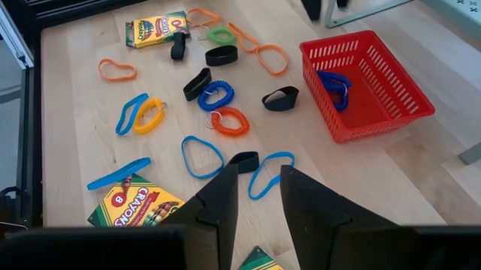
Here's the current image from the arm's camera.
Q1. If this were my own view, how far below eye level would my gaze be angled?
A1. about 60°

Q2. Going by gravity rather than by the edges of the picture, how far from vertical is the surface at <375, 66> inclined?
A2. about 9°

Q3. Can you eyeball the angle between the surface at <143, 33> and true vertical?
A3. about 89°

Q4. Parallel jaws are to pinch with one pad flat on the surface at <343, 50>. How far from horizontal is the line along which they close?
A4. about 10°

